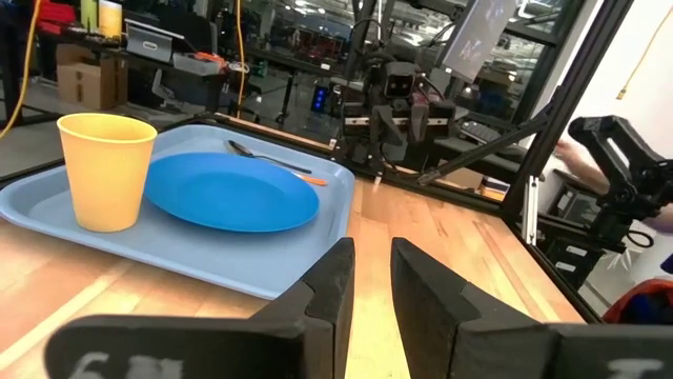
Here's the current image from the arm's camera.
remaining fingertip advance to the tray located at (253, 263) (centimeters): 24.1
the tray located at (253, 263) left or right of hand: left
Wrist image vertical direction from the tool axis for the tray located at (253, 263): down
